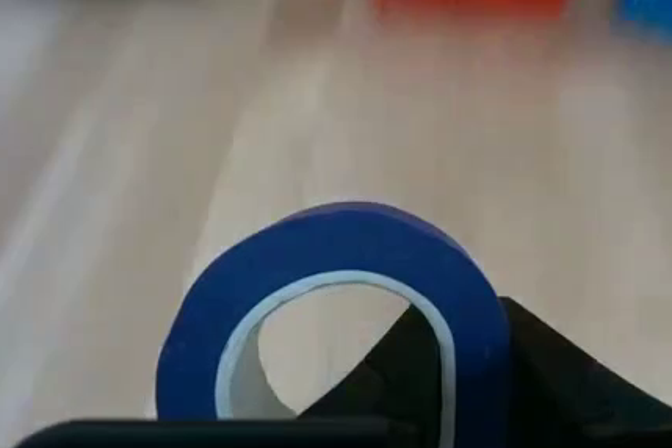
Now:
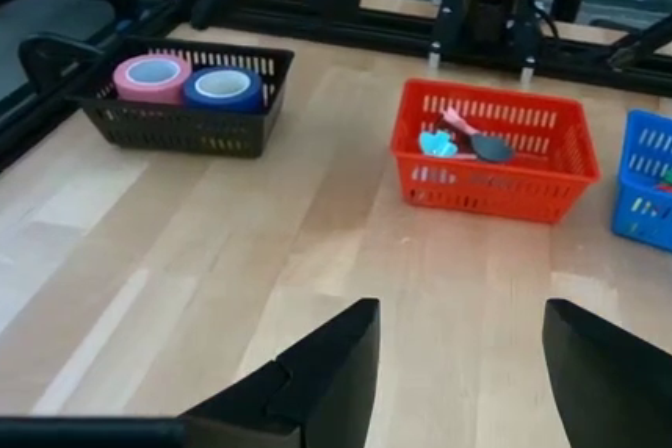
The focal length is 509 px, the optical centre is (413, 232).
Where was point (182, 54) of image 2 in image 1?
out of view
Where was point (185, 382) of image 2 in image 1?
[154, 220]
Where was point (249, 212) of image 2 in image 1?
[198, 32]
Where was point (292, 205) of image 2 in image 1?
[246, 21]
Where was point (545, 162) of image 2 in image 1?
out of view
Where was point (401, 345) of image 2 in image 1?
[389, 158]
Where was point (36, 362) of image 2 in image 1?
out of view
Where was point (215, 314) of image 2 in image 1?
[175, 146]
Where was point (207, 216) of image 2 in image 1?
[149, 42]
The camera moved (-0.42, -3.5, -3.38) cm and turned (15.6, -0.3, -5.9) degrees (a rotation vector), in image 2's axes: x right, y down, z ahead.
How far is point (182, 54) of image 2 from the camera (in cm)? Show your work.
Match in image 1: out of view, so can't triangulate
Estimated depth ≈ 46.7 cm
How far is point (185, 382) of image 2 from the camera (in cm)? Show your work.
Match in image 1: (154, 220)
Lens distortion: small
Corrected for the turn = (154, 220) rotated by (-15.6, 0.3, 5.9) degrees = (147, 333)
Shift in y = 333 - 382 = -49 px
Pixels from centre = 333 - 232 = 101 px
Depth = (focal length · move down - pixels from centre · move ahead) / shift = (509 · (-3.5) - 101 · (-3.38)) / (-49) = (-1781.5 - (-341.38)) / (-49) = -1440.12 / (-49) = 29.4 cm
